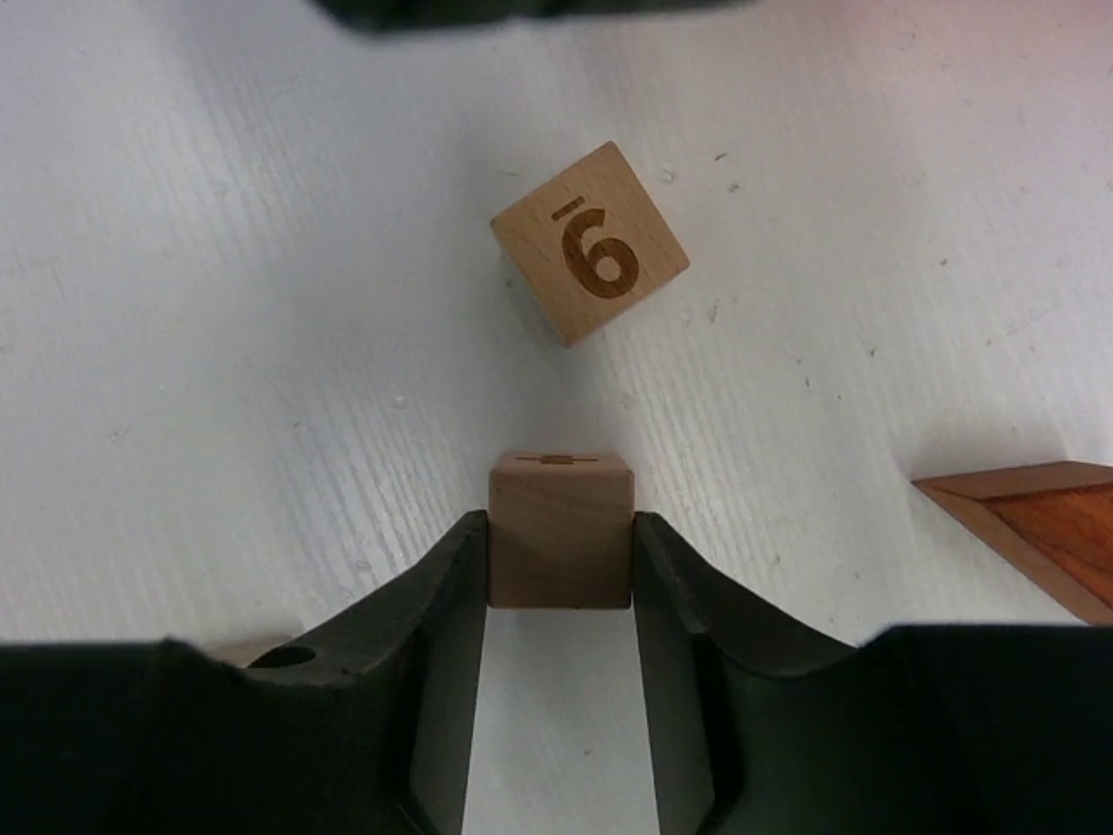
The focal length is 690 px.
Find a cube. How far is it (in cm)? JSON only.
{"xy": [588, 239], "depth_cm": 13.8}
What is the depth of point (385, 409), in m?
0.168
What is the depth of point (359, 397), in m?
0.167
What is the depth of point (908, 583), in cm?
17.3
